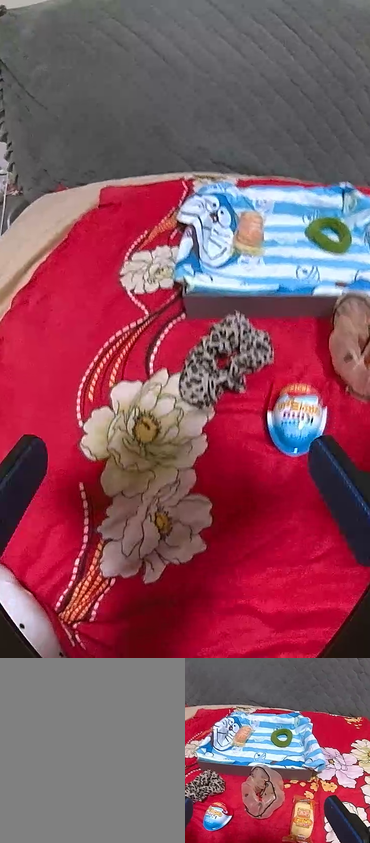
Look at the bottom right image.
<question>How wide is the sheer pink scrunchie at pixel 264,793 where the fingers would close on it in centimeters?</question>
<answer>8.3</answer>
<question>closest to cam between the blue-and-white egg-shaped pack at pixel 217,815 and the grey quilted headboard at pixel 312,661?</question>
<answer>blue-and-white egg-shaped pack</answer>
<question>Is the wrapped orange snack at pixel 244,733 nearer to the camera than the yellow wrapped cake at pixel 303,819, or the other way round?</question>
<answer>yellow wrapped cake</answer>
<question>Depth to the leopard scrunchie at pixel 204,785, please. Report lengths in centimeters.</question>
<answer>35.0</answer>
